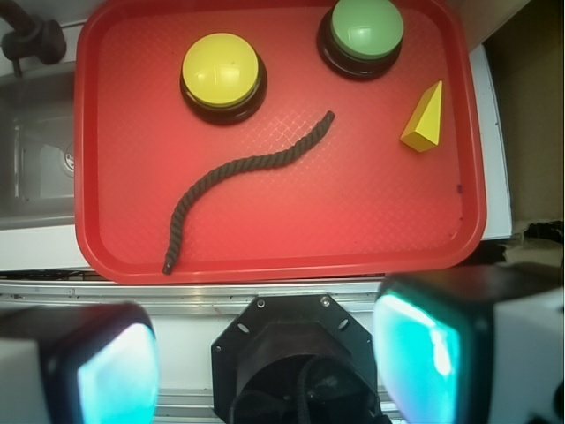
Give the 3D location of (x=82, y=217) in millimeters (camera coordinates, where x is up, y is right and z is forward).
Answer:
(-1, -175, 267)

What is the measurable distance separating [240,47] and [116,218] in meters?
0.200

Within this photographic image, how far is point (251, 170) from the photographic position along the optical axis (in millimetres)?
289

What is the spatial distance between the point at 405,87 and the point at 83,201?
1.138 ft

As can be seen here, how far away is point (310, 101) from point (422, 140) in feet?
0.385

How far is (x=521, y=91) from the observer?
1.006ft

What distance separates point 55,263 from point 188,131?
0.620ft

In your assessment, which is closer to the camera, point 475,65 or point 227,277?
point 227,277

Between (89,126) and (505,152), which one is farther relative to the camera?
(505,152)

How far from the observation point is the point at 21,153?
28.6 cm

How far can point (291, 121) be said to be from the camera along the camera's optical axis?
294 mm

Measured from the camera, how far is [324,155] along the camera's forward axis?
29.5 centimetres

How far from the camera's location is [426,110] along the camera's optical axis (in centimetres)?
27.2

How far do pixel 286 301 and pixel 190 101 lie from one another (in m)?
0.211

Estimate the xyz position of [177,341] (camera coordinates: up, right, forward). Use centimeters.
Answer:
(-12.1, -8.8, 27.8)

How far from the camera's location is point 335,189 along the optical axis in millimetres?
294

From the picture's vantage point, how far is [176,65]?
29.1 centimetres

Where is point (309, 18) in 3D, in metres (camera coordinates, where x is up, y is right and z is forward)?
(0.211, 0.044, 0.301)

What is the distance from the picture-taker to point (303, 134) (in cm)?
29.5

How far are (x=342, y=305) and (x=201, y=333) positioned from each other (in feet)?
0.456
